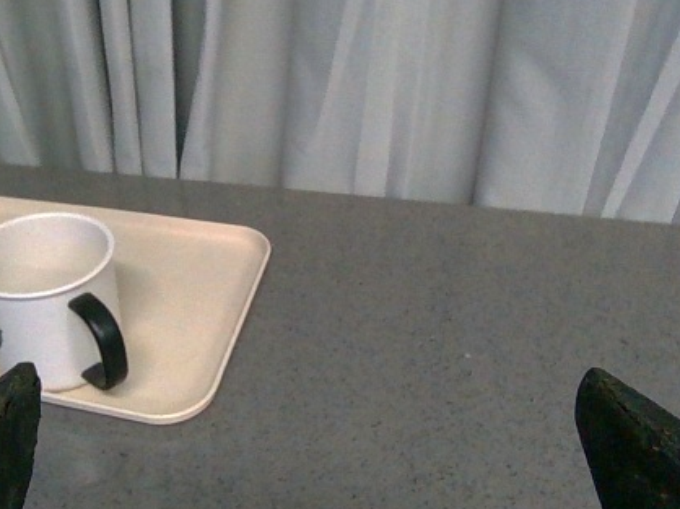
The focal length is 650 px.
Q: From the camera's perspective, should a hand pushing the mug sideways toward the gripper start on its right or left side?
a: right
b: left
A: b: left
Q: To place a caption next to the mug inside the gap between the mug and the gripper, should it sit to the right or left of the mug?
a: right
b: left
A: a: right
